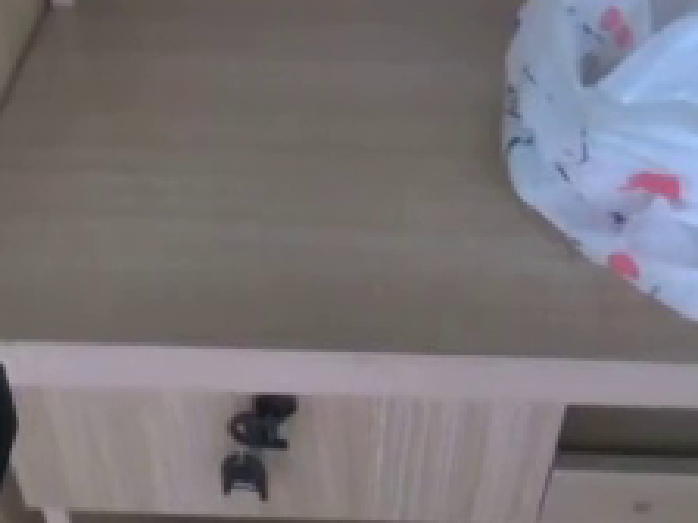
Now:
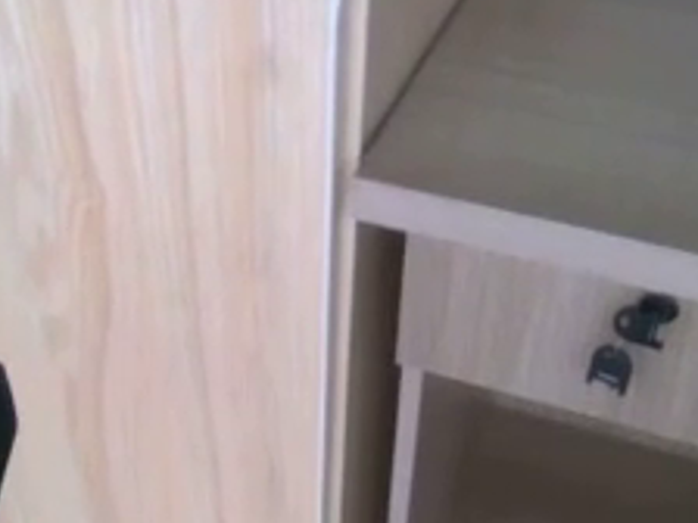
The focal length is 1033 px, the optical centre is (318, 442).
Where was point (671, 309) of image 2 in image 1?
[288, 406]
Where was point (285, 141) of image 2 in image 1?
out of view
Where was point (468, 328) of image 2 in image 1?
[89, 463]
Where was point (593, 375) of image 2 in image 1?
[229, 485]
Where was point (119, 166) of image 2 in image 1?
out of view
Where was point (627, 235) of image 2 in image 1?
[215, 341]
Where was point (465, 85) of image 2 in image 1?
[20, 191]
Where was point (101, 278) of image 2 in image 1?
out of view
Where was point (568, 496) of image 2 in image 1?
out of view
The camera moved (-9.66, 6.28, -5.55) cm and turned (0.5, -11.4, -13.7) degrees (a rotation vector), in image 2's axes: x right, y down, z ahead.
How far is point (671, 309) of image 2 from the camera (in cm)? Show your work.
In image 1: (288, 406)
Lens distortion: small
Without the rotation = (288, 406) rotated by (-0.5, 11.4, 13.7) degrees = (502, 433)
Disparity in x = 502 - 671 = -169 px
Pixels from centre = 502 - 318 = 184 px
Depth = (focal length * move right - pixels from centre * move ahead) / disparity = (1033 * (-9.66) - 184 * (-5.55)) / (-169) = (-9978.78 - (-1021.2)) / (-169) = -8957.58 / (-169) = 53.0 cm
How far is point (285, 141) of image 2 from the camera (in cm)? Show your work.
In image 1: out of view, so can't triangulate
Depth by eye ≈ 53.0 cm
